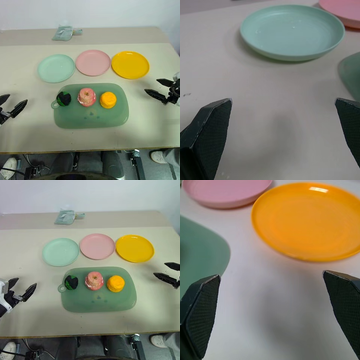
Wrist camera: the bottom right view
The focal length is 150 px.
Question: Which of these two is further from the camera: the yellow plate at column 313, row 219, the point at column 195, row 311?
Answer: the yellow plate at column 313, row 219

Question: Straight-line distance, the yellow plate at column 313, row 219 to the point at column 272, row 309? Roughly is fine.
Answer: 0.19m

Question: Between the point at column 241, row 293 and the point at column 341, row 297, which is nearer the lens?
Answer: the point at column 341, row 297

